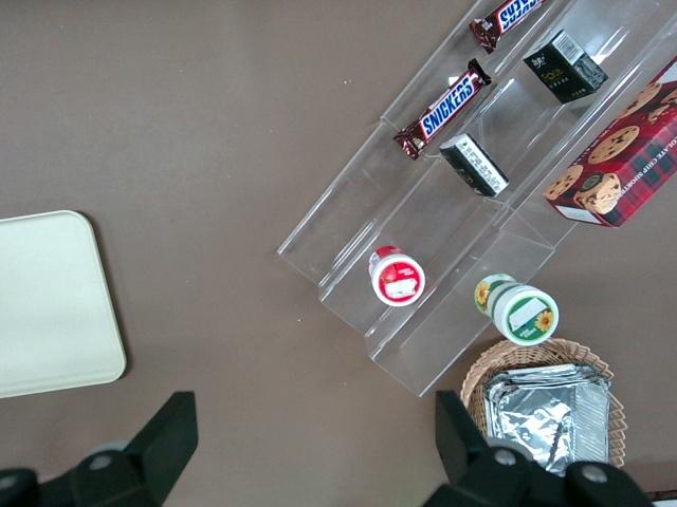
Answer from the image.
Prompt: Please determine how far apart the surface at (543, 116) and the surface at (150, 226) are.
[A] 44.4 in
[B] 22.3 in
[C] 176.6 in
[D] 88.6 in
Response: B

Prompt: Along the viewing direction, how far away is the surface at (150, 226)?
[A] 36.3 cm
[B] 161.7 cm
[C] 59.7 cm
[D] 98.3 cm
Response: C

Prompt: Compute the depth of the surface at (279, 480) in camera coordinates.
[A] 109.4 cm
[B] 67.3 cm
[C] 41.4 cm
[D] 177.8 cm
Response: B

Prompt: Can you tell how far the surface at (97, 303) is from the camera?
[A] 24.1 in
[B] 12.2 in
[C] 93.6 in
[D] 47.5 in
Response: A

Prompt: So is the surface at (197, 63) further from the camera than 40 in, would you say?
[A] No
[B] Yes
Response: A

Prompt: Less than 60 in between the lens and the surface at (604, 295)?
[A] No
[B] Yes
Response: B

